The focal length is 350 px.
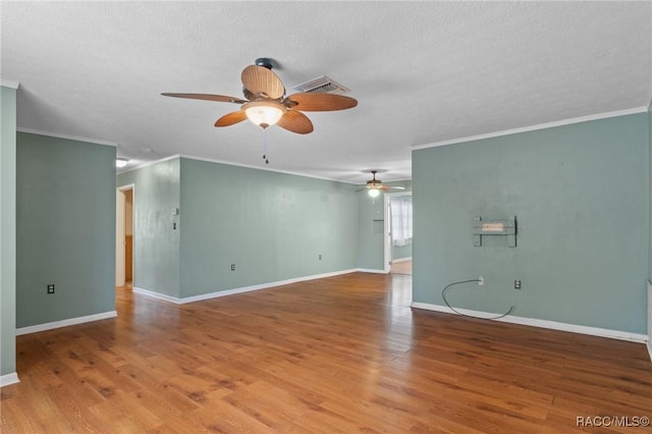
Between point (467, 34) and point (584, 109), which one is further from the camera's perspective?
point (584, 109)

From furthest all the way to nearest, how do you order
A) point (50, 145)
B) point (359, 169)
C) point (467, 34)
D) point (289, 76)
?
point (359, 169)
point (50, 145)
point (289, 76)
point (467, 34)

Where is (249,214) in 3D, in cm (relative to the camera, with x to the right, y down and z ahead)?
(-148, -5, 670)

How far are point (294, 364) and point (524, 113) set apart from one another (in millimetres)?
3471

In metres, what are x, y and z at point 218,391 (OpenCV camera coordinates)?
(-0.81, 1.32, 2.63)

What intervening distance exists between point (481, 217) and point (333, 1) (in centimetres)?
367

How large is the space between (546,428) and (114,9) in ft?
11.4

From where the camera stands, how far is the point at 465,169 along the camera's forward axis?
4820 millimetres

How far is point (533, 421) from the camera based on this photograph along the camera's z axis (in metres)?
2.19

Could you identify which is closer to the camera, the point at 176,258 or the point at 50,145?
the point at 50,145

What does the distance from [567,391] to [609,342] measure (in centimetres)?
153

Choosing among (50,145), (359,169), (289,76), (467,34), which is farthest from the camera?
(359,169)

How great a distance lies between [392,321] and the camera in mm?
4504

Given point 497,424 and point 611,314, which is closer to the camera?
point 497,424

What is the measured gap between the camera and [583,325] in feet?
12.9

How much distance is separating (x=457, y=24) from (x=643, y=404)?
281 cm

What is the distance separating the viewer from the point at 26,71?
265 cm

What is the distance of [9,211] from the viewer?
2.81 m

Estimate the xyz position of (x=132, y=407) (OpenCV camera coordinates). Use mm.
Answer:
(-1338, 1317, 2416)

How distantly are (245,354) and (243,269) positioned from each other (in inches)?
129

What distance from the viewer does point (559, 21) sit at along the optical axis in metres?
2.03

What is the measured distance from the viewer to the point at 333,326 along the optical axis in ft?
14.1

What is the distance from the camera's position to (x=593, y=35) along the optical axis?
2.17m
